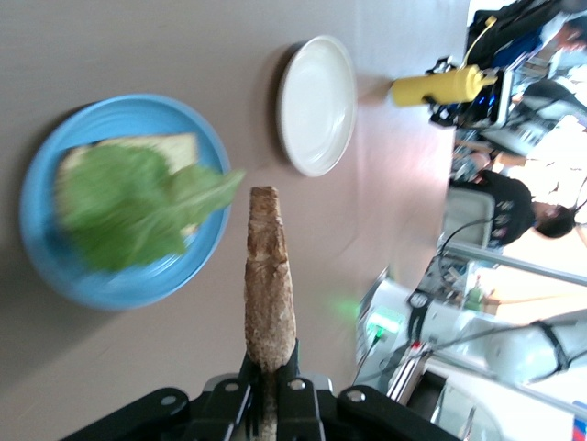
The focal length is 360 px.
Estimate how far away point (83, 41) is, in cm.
28.5
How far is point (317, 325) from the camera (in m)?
0.762
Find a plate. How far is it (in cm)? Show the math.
Location: (316, 98)
Edge pixels: (316, 37), (316, 175)
Span in the image = 175 − 37 = 138 px
Physical span ≈ 20.5 cm
Depth = focal length × physical span / span in the image = 360 × 20.5 / 138 = 53.5 cm
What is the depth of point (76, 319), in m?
0.329
